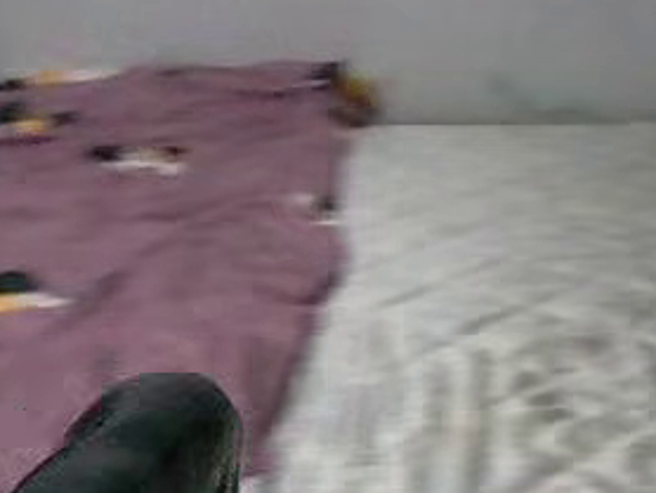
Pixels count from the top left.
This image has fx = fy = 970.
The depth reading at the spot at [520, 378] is 674 mm.
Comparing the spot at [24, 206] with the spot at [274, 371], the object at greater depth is the spot at [24, 206].
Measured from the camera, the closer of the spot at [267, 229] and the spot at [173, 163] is the spot at [267, 229].
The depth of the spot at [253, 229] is 979 mm.
